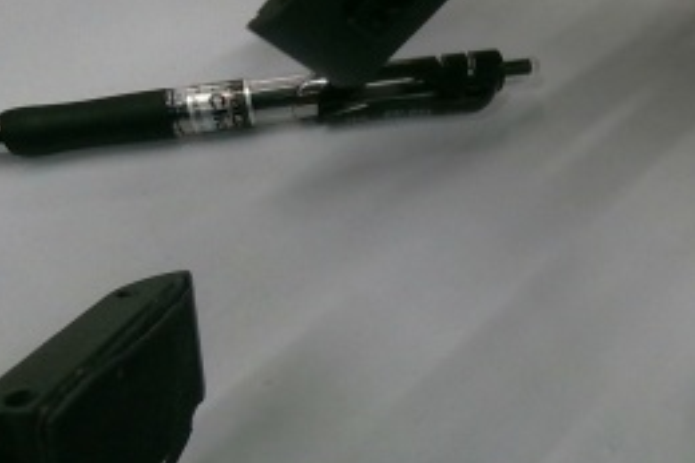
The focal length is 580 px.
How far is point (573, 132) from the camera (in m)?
0.158
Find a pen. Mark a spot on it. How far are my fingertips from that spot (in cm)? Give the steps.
Where the fingertips would meet: at (450, 298), depth ≈ 11.4 cm
Pen: at (442, 84), depth ≈ 15.2 cm
Forward = object depth - fingertip depth = 15.2 - 11.4 = 3.8 cm
Right of the fingertips ≈ 0.1 cm
Down from the fingertips ≈ -5.3 cm
Distance = √(forward² + right² + down²) = √(3.8² + 0.1² + (-5.3)²) = 6.5 cm
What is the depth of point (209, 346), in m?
0.126
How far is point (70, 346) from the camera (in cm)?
6.3
